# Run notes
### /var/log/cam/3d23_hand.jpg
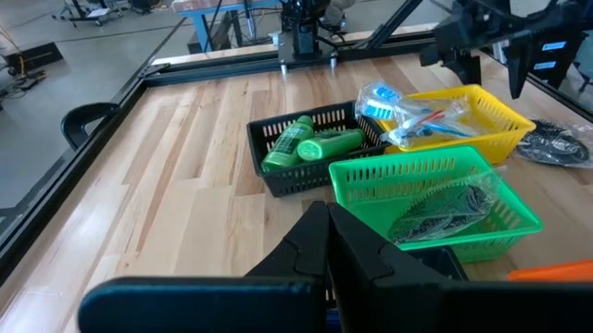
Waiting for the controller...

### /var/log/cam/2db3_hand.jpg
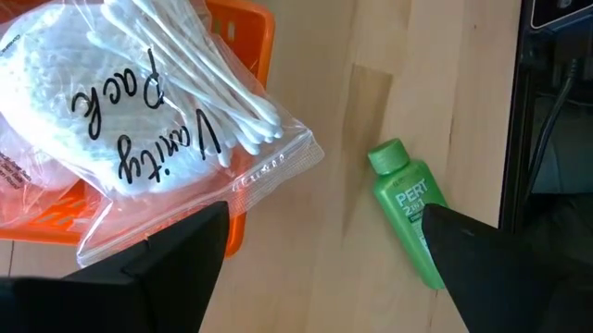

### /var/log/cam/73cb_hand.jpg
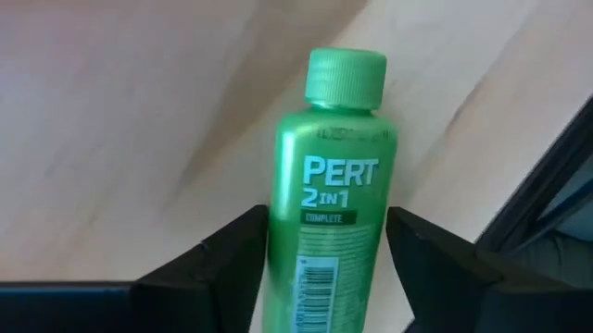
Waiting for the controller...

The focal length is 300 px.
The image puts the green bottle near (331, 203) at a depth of 8.4 cm.
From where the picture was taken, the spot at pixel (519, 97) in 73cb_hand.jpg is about 13.0 cm away.
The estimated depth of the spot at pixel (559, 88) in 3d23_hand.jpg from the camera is 71.0 cm.
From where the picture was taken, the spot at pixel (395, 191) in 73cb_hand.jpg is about 12.9 cm away.
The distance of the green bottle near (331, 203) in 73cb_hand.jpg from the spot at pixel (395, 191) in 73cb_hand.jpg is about 5.5 cm.
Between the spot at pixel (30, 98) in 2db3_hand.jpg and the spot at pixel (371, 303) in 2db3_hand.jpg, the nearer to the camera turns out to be the spot at pixel (30, 98) in 2db3_hand.jpg.
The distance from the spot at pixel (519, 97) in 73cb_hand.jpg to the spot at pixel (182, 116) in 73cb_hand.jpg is 13.9 cm.
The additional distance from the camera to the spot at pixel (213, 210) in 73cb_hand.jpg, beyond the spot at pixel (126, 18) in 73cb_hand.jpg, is 2.4 cm.
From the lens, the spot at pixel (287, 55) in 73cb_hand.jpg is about 10.2 cm away.
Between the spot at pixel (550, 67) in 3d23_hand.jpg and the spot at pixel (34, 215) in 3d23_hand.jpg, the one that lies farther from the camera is the spot at pixel (550, 67) in 3d23_hand.jpg.
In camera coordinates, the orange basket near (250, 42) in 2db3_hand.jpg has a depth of 14.4 cm.
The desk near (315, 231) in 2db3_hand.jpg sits 20.3 cm from the camera.
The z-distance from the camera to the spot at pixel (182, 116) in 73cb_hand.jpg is 9.9 cm.
